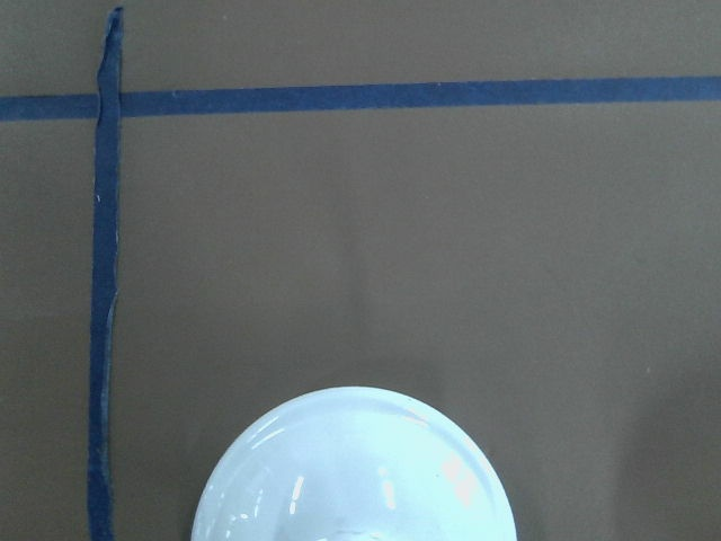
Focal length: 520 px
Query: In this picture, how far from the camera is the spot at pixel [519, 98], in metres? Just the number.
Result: 0.199
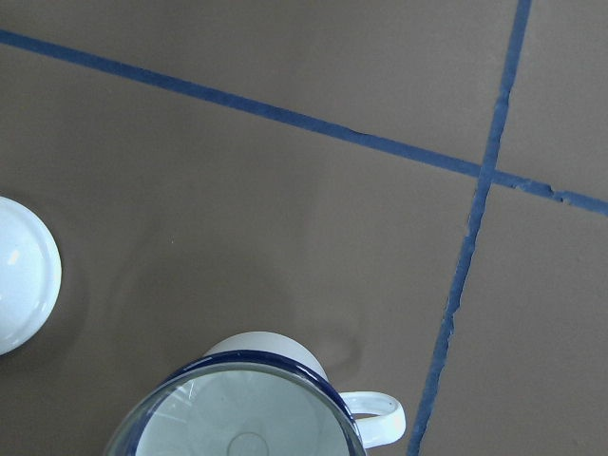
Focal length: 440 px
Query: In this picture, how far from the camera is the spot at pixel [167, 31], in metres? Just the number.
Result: 0.310
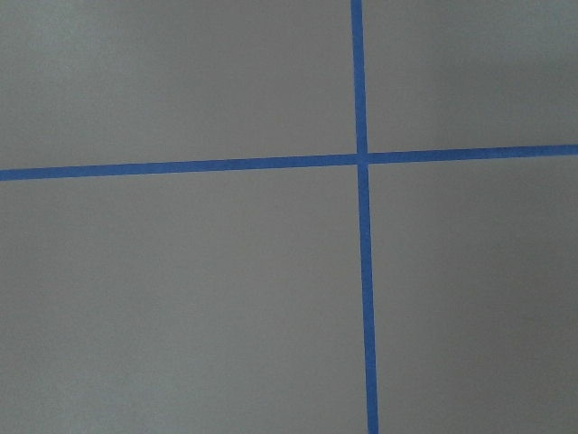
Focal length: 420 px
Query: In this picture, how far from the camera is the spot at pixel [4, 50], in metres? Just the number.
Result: 0.385
